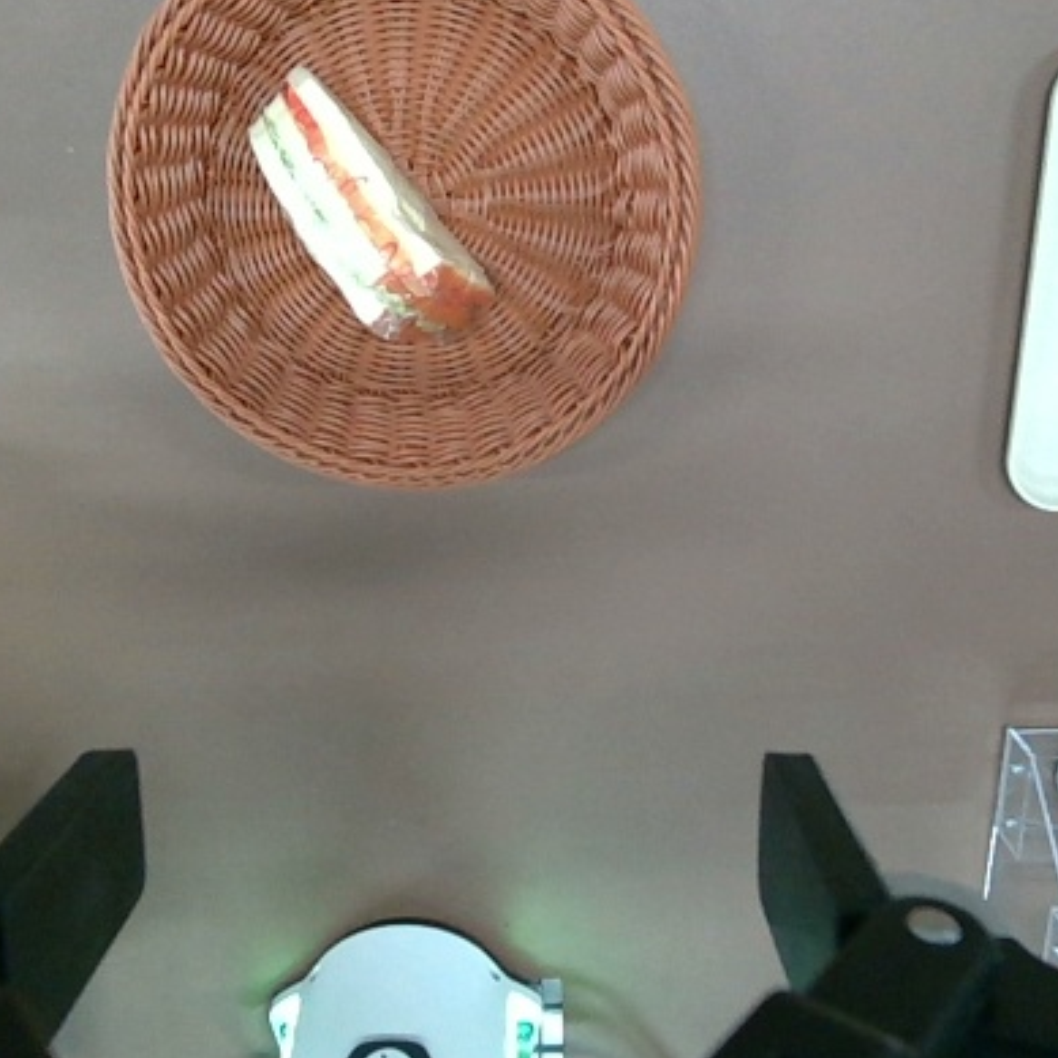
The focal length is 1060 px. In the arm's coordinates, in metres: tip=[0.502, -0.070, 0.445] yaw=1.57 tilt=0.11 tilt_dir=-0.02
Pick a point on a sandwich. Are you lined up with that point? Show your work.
Sandwich: at (363, 208)
Where the gripper would land: (511, 310)
Error right in the image ~ -0.064 m
Error up in the image ~ 0.063 m
Image right, in the arm's axes = (cos(yaw), sin(yaw)) = (cos(1.57), sin(1.57)) = (0.001, 1.000)
Image up, in the arm's axes = (-sin(yaw), cos(yaw)) = (-1.000, 0.001)
Move = error right * image right + error up * image up = -0.064 * (0.001, 1.000) + 0.063 * (-1.000, 0.001) = (-0.063, -0.064) m
Target = tip + move = (0.502, -0.070) + (-0.063, -0.064) = (0.439, -0.134) m
Length of the move = sqrt((-0.063)**2 + (-0.064)**2) = 0.090 m
Lined up (within 0.02 m)? 0.090 >= 0.02, so no
